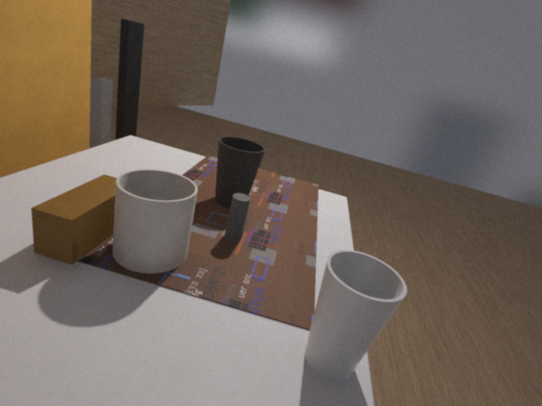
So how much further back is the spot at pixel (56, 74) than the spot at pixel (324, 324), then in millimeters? 407 mm
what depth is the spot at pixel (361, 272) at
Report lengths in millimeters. 333 mm
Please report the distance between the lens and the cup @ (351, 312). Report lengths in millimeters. 275 mm
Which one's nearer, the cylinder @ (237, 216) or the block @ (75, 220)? the block
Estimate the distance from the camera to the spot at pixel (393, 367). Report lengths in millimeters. 1392 mm
